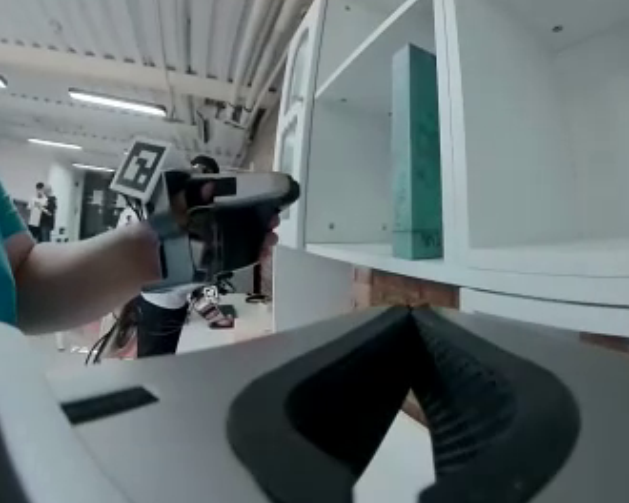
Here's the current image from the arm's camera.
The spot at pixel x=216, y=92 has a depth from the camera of 127.2 in.
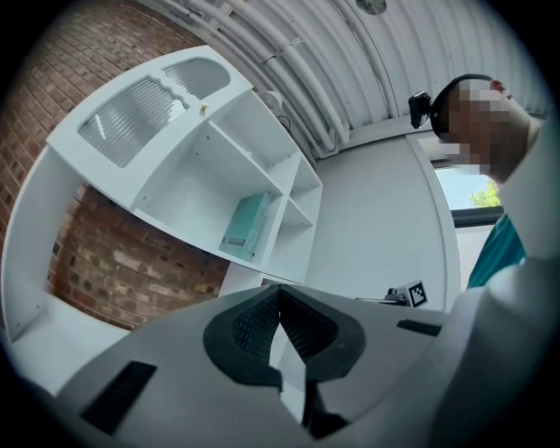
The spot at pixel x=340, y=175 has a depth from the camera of 50.3 in.
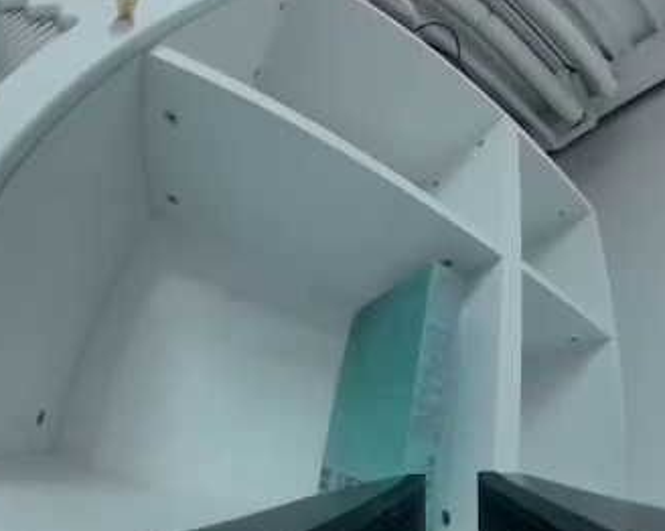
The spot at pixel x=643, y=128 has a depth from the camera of 30.6 in.
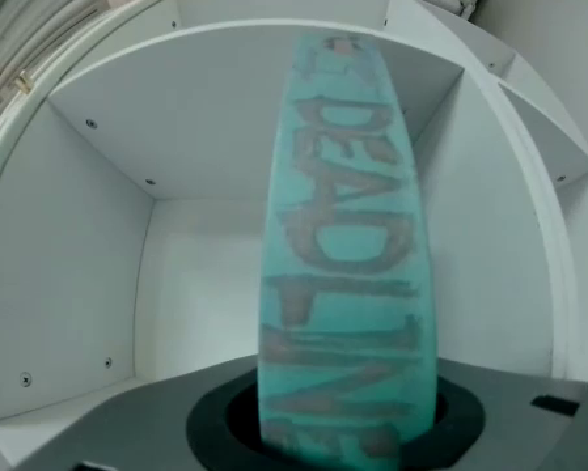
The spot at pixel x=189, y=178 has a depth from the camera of 10.6 in.
